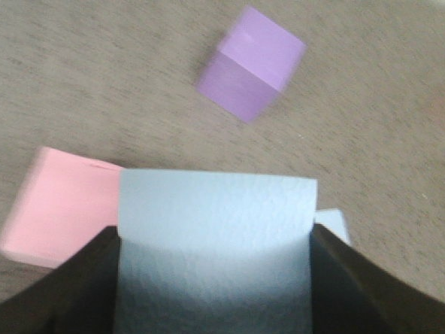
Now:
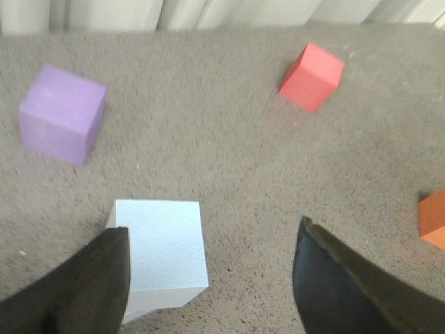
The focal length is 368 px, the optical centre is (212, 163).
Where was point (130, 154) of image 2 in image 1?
[296, 121]
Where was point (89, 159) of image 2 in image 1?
[256, 117]
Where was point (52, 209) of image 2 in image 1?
[216, 162]
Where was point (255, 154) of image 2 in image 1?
[426, 154]
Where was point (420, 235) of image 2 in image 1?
out of view
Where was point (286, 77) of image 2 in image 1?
out of view
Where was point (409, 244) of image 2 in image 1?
out of view
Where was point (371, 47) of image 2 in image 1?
out of view
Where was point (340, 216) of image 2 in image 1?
out of view
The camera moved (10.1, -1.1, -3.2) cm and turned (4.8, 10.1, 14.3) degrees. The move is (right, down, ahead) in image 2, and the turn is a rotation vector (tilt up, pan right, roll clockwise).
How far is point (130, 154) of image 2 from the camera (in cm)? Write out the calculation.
Same point in image 1: (296, 121)
Lens distortion: small
With the camera's turn undone = (296, 121) rotated by (-4.8, -10.1, -14.3) degrees = (221, 141)
Parallax in x = 221 - 130 = 91 px
Pixels from centre = 221 - 212 = 9 px
Depth = (focal length · move right - pixels from centre · move ahead) / parallax = (368 · 10.1 - 9 · (-3.2)) / 91 = (3716.8 - (-28.8)) / 91 = 3745.6 / 91 = 41.2 cm
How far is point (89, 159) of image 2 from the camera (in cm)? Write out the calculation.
Same point in image 1: (256, 117)
Lens distortion: small
With the camera's turn undone = (256, 117) rotated by (-4.8, -10.1, -14.3) degrees = (183, 147)
Parallax in x = 183 - 89 = 94 px
Pixels from centre = 183 - 212 = -29 px
Depth = (focal length · move right - pixels from centre · move ahead) / parallax = (368 · 10.1 - (-29) · (-3.2)) / 94 = (3716.8 - 92.8) / 94 = 3624 / 94 = 38.6 cm
